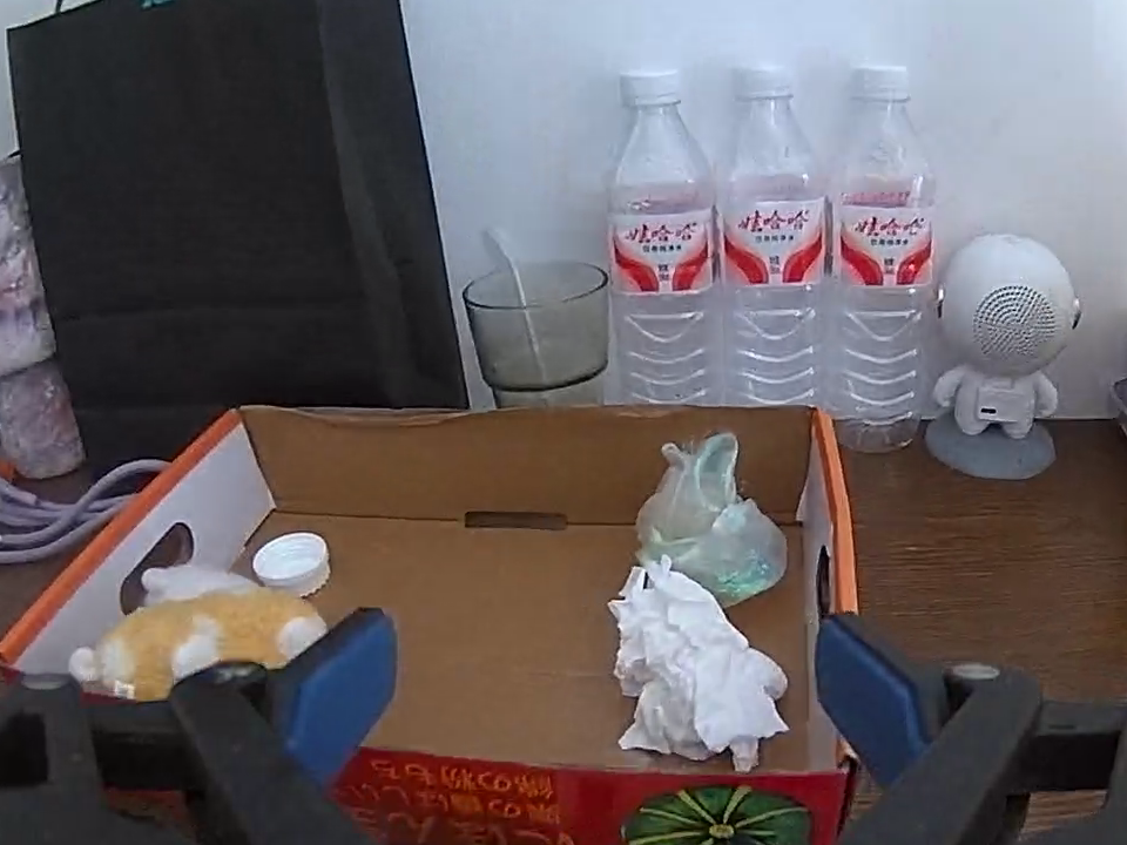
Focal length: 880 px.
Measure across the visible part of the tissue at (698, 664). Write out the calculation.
True size ≈ 6.3 cm
Opposite edges: (614, 670), (772, 659)
Size in pixels = √((772 − 614)² + (670 − 659)²) = 158 px
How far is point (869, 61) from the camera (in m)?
0.456
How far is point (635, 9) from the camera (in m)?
0.463
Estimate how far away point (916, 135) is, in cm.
44.1
